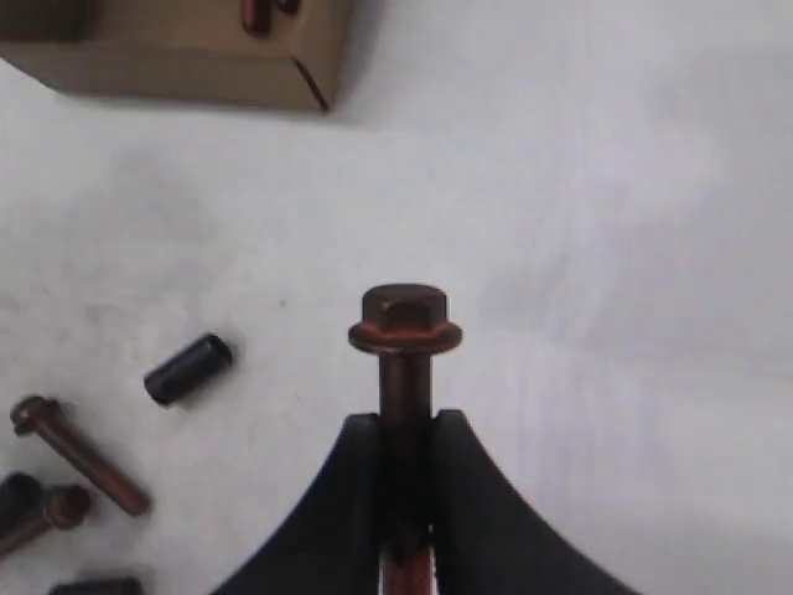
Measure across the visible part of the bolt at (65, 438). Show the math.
Actual span ≈ 7.1 cm
Edges: (18, 404), (148, 497)
Apparent span = √((148 − 18)² + (497 − 404)²) = 160 px
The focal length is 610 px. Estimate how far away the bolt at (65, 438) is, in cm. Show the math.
Depth = focal length × actual span ÷ apparent span = 610 × 7.1 ÷ 160 = 27.1 cm
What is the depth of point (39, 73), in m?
0.294
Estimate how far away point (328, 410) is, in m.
0.261
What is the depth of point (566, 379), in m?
0.249
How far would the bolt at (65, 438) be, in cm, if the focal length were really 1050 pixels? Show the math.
Depth = focal length × actual span ÷ apparent span = 1050 × 7.1 ÷ 160 = 46.6 cm
